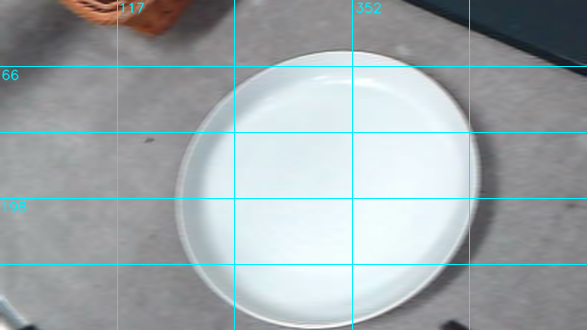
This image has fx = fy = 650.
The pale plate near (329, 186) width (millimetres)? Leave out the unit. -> 185
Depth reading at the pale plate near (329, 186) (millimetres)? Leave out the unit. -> 405
